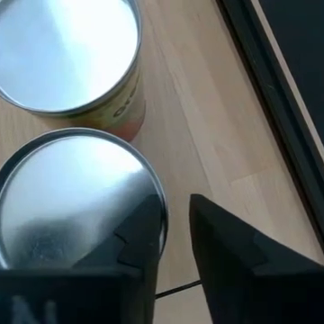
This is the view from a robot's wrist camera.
In image space, the end effector points at the orange-labelled can at (x=59, y=49) after moving up.
The orange-labelled can at (x=59, y=49) appears at a camera distance of 11 cm.
The lateral offset of the orange-labelled can at (x=59, y=49) from the gripper fingertips is 4 cm to the left.
